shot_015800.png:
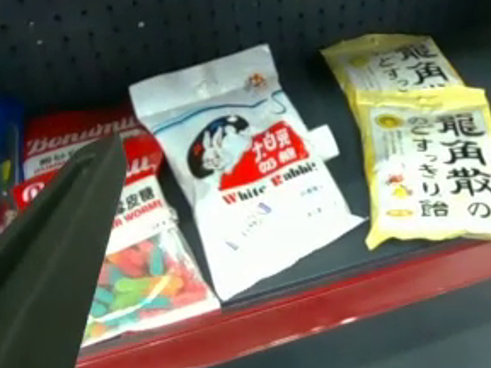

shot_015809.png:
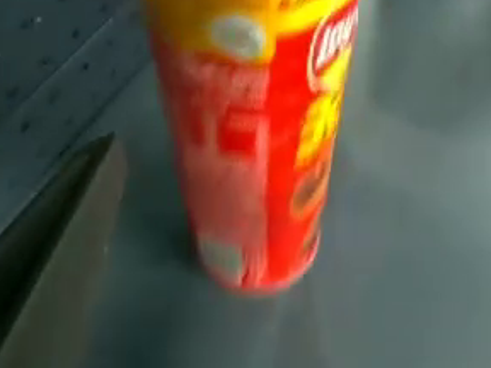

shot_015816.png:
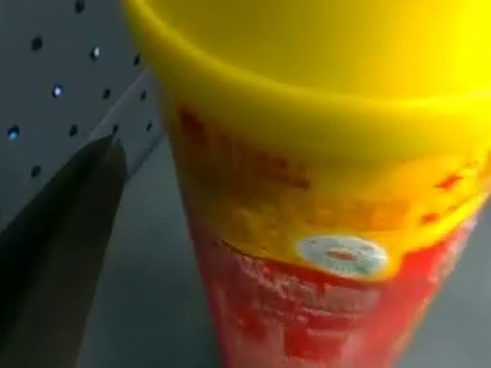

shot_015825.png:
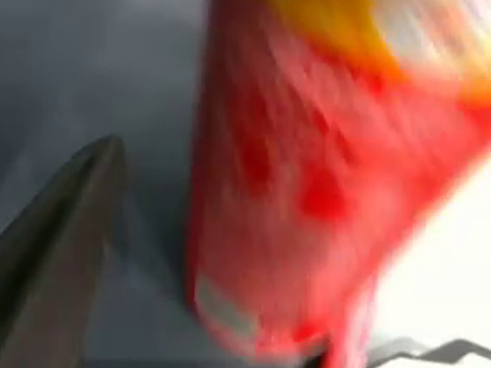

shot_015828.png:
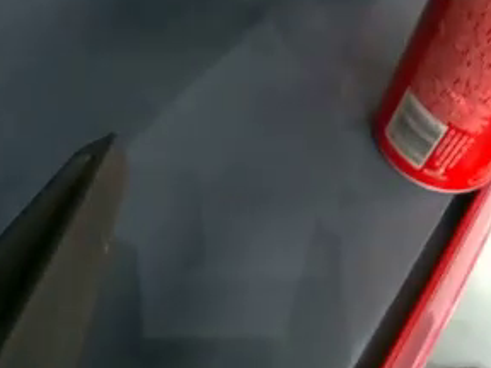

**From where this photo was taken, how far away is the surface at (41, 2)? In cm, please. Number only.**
29.7

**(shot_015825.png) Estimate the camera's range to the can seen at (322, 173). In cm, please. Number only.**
11.1

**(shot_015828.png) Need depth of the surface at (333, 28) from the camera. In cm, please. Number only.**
29.7

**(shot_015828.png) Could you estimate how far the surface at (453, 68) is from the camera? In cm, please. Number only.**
20.1

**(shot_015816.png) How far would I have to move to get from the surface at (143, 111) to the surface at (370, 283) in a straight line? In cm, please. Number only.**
23.5

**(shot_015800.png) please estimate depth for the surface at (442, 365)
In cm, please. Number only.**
78.7

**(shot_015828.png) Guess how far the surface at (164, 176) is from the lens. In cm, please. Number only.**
24.9

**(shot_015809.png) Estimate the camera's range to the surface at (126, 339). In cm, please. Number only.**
27.7

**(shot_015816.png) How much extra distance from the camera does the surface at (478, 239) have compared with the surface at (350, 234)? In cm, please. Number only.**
19.4

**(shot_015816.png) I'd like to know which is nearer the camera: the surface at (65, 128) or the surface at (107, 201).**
surface at (107, 201)

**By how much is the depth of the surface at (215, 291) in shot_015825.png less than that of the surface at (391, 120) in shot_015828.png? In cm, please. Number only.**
7.5

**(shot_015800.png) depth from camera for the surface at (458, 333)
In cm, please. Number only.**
81.5

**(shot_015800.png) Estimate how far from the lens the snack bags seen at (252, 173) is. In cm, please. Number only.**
47.8

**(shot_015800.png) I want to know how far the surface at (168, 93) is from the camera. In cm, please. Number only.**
52.1

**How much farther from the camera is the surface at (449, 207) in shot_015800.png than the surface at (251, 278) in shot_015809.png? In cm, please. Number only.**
18.2

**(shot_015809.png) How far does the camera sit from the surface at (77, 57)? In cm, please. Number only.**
32.3

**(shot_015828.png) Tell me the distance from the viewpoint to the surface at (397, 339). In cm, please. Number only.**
22.2

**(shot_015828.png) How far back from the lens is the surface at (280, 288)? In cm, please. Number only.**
22.6

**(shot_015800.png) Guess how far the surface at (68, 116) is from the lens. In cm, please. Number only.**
59.4

